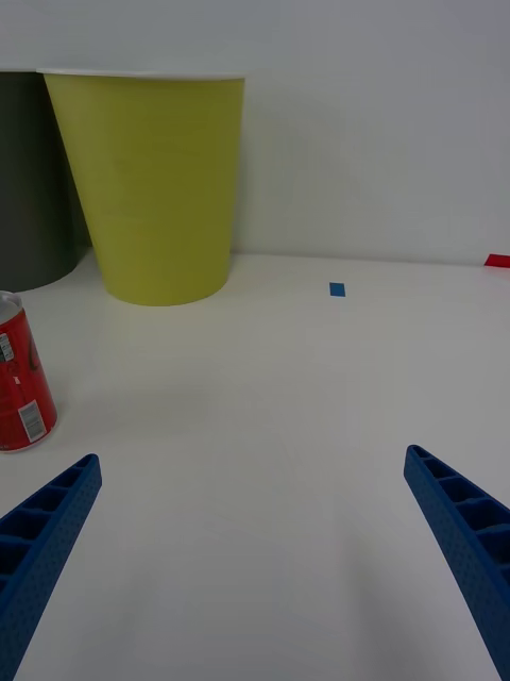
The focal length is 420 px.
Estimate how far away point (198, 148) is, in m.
0.391
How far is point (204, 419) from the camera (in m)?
0.328
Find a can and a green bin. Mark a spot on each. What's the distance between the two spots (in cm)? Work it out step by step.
Can: at (21, 371), depth: about 26.8 cm
Green bin: at (153, 181), depth: about 39.4 cm
Offset in the image plane: about 18.1 cm
Depth offset = 39.4 - 26.8 = 12.6 cm
Distance = sqrt(offset in the image plane^2 + depth offset^2) = sqrt(18.1^2 + 12.6^2) = 22.1 cm
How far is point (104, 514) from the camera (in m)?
0.257
